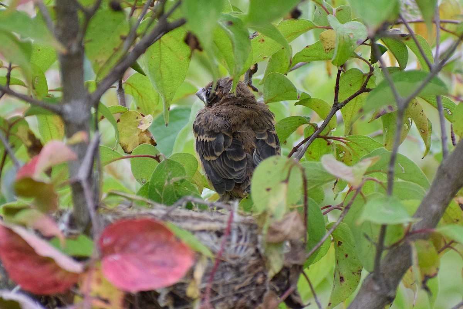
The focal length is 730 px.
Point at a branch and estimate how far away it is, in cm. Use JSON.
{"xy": [134, 55], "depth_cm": 50.1}
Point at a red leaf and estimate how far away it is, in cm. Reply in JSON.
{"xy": [143, 255], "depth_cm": 46.6}
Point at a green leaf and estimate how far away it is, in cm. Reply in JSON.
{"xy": [167, 65], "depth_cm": 66.5}
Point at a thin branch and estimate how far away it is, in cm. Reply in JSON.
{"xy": [440, 97], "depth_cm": 59.4}
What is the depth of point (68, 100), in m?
0.502
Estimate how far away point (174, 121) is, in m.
0.964
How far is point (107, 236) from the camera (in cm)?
47.0
